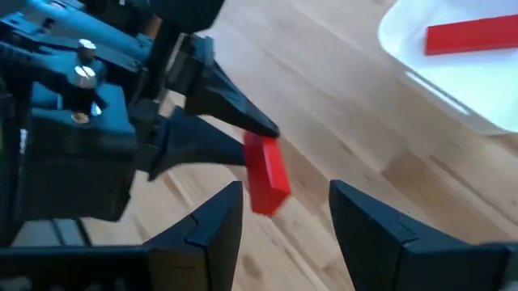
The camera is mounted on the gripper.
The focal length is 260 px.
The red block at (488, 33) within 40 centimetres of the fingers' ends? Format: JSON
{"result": true}
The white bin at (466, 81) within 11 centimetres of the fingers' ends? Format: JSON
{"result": false}
